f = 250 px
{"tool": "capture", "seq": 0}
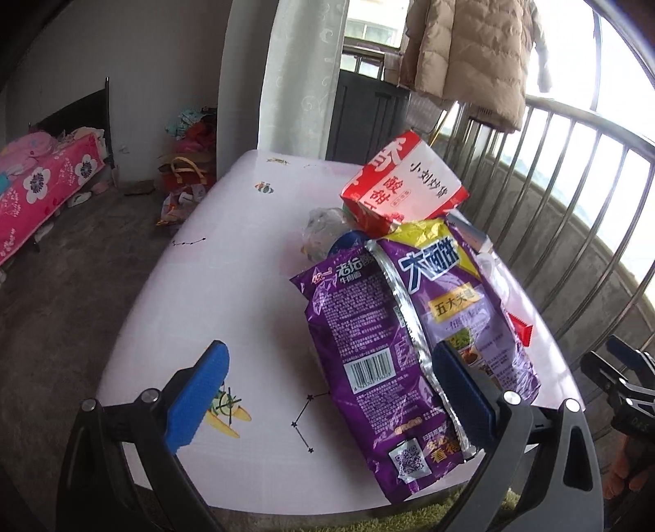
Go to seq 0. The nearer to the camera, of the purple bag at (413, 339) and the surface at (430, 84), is the purple bag at (413, 339).
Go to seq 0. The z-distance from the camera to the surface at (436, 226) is 23.1 cm.
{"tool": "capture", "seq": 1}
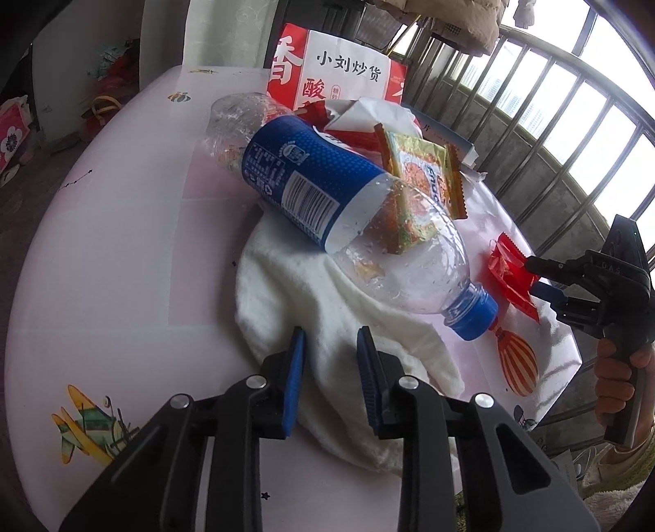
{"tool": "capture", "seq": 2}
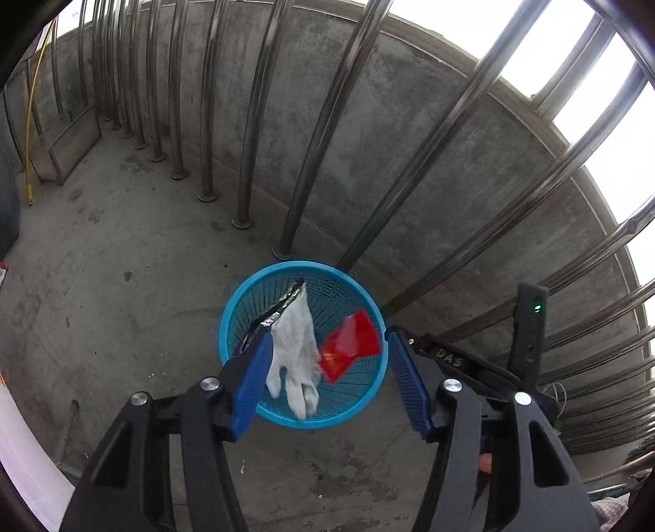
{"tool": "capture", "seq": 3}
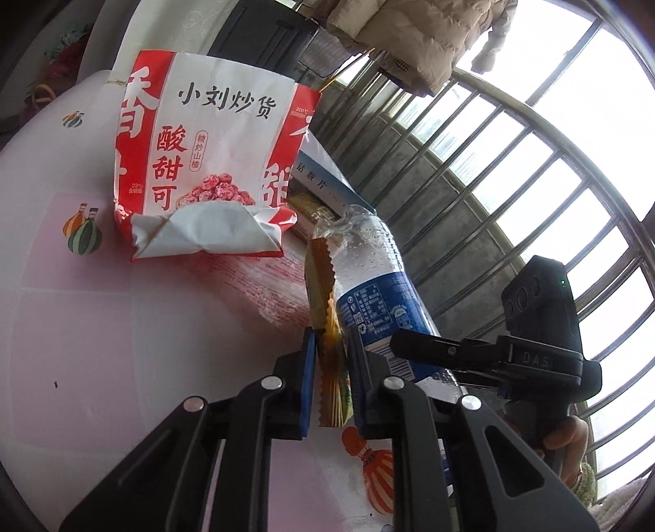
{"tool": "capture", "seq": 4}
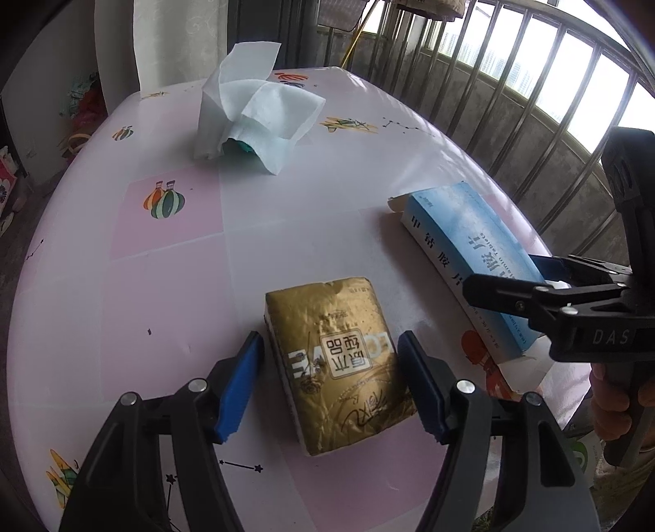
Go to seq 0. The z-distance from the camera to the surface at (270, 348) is 21.9 cm.
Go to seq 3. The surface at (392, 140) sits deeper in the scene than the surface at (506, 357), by 103.3 cm.
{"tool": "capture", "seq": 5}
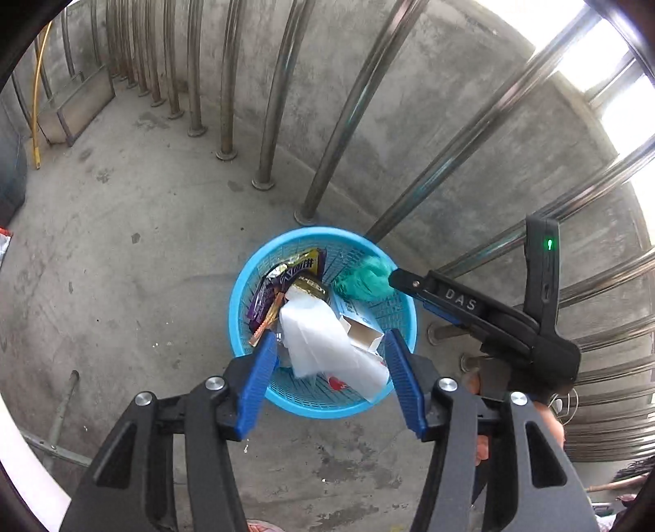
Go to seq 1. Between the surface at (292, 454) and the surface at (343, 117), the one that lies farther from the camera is the surface at (343, 117).
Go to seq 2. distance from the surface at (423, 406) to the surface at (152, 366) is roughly 57.9 cm
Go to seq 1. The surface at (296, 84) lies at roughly 19.8 cm from the camera.
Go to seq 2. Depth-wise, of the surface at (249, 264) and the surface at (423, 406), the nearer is the surface at (423, 406).
